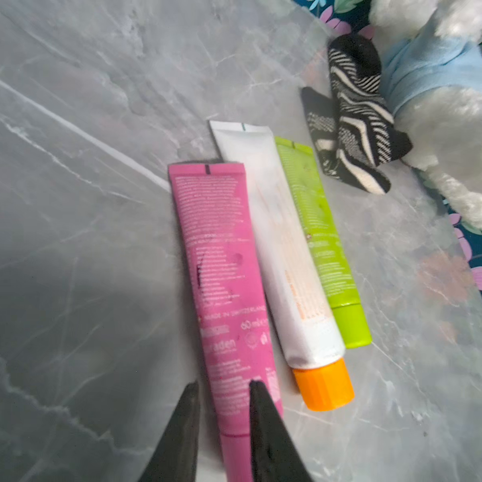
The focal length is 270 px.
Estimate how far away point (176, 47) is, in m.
0.188
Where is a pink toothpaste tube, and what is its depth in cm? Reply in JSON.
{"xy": [208, 186], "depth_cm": 14.7}
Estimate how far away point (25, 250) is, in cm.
10.6
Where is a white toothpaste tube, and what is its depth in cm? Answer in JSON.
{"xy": [305, 322], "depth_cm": 14.5}
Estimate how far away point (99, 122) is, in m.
0.139
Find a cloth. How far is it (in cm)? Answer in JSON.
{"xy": [428, 62], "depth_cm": 30.4}
